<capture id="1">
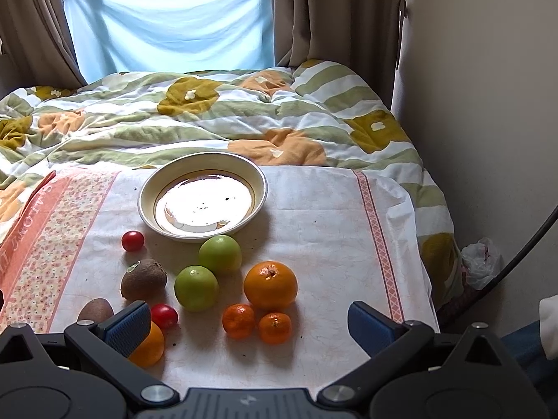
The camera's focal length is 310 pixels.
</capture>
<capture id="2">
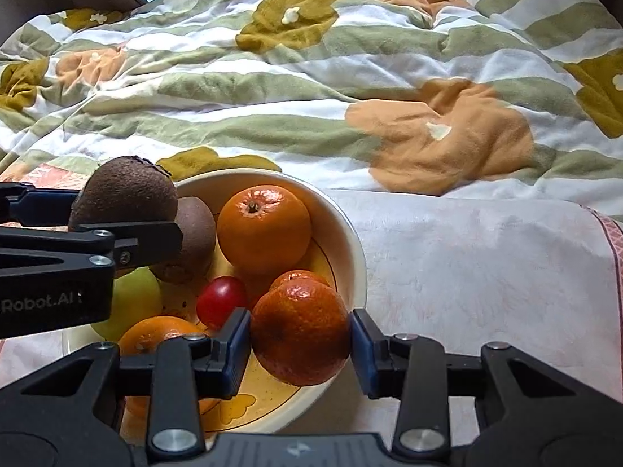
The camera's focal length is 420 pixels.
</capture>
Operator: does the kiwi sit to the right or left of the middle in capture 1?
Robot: left
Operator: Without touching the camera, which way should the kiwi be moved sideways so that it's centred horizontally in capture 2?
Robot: right
